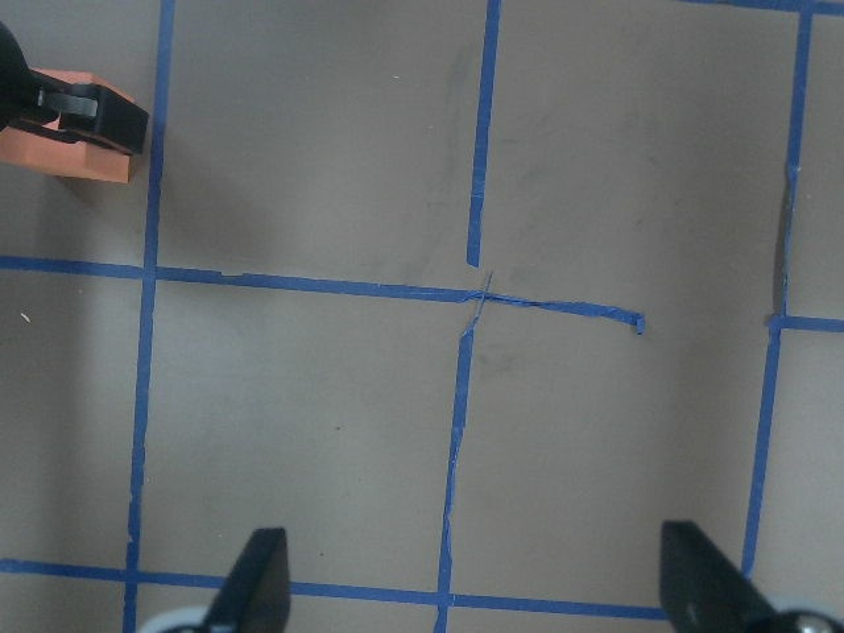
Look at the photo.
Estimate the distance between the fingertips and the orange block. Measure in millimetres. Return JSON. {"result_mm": 376}
